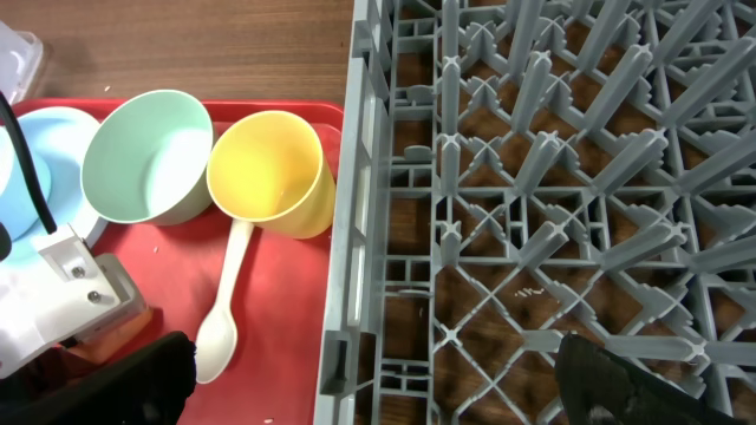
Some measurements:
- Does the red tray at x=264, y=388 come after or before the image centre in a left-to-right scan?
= before
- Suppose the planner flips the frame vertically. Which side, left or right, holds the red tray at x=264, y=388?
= left
